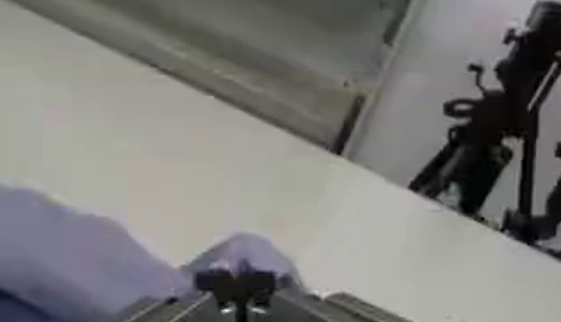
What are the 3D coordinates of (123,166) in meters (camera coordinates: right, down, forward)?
(-0.119, 0.004, 0.436)

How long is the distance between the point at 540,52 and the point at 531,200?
29.2 centimetres

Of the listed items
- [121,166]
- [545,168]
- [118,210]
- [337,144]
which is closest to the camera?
[118,210]

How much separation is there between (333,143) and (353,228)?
47.5 cm

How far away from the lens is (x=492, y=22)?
4.672 ft

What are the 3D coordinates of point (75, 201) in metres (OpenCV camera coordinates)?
(-0.130, 0.026, 0.363)

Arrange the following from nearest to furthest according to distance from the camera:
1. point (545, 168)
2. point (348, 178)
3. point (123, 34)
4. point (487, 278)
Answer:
point (487, 278), point (348, 178), point (123, 34), point (545, 168)

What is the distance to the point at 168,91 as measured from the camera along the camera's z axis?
2.129 ft

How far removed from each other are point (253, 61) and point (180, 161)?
86.1cm

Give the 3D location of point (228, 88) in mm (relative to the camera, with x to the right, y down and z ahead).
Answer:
(-99, -136, 1097)

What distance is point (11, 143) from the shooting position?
1.305 feet

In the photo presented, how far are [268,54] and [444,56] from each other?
0.40 metres

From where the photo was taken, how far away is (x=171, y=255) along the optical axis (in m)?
0.35

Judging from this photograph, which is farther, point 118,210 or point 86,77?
point 86,77

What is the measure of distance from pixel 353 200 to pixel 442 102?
0.89 metres

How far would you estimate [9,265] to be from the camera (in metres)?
0.27

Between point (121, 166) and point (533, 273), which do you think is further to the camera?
point (533, 273)

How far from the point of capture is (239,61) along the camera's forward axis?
1271 mm

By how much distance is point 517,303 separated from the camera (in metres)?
0.50

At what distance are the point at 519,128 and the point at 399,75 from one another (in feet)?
1.24

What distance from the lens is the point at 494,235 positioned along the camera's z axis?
633 mm

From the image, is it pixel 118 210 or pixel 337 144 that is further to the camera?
pixel 337 144

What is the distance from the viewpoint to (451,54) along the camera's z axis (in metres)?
1.39
